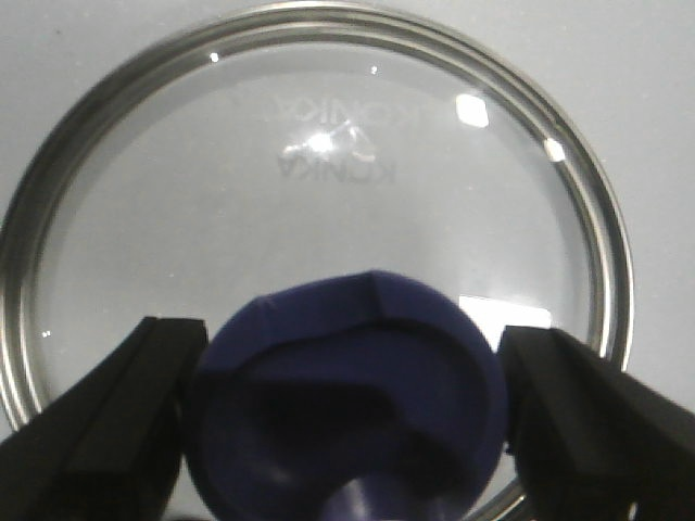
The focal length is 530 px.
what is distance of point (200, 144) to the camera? The distance from the camera to point (200, 144) is 14.6 cm.
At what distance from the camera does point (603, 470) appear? The distance between the camera and point (603, 470) comes out to 7.1 cm.
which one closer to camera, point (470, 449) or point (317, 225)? Of point (317, 225) and point (470, 449), the one nearer the lens is point (470, 449).
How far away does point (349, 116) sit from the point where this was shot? The range from the camera to point (349, 116) is 14.9 cm.
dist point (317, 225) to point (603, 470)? The estimated distance from point (603, 470) to point (317, 225) is 9.8 cm.
